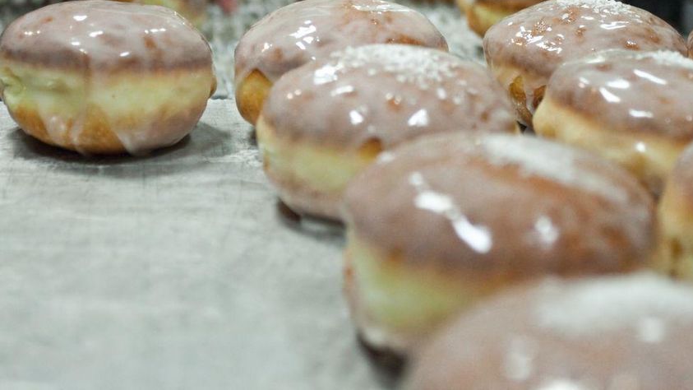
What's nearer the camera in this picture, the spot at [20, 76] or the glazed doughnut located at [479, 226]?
The glazed doughnut located at [479, 226]
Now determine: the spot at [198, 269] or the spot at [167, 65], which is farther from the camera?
The spot at [167, 65]
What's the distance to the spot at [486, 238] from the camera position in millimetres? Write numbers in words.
Four hundred one millimetres
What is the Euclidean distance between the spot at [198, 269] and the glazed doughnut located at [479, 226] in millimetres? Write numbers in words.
One hundred fifteen millimetres
